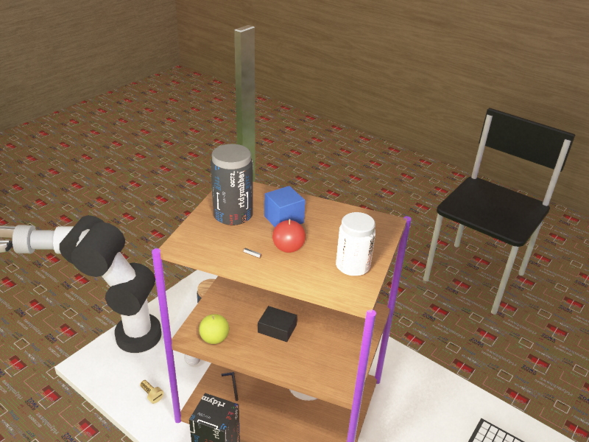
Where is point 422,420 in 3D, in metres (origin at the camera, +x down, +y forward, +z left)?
(0.479, 1.418, -0.307)

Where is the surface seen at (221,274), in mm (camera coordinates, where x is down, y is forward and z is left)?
(96, 1060, 130)

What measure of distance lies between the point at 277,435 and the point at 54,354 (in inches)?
65.09

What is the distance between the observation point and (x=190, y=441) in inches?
53.09

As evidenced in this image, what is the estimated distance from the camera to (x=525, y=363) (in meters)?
2.70

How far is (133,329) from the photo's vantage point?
1.53m

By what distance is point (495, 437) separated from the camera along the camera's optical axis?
1.37 metres

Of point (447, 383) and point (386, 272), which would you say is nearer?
point (386, 272)

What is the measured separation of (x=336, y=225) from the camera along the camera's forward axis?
1.17m

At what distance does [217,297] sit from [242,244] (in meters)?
0.28

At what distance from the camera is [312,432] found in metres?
1.36

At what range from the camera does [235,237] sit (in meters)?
1.13

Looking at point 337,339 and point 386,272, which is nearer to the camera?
point 386,272

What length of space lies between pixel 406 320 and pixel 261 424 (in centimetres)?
164.4

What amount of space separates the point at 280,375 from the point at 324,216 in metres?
0.33

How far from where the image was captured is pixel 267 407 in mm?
1411

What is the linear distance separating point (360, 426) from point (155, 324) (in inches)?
23.75

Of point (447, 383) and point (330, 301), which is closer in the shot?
point (330, 301)

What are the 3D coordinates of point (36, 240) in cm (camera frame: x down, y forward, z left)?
(4.9, 149.2, 65.3)

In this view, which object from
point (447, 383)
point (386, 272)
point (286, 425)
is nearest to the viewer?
point (386, 272)

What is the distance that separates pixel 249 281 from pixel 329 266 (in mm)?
148

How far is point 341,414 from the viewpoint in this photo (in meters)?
1.40

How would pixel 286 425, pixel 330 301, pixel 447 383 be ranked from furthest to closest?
1. pixel 447 383
2. pixel 286 425
3. pixel 330 301
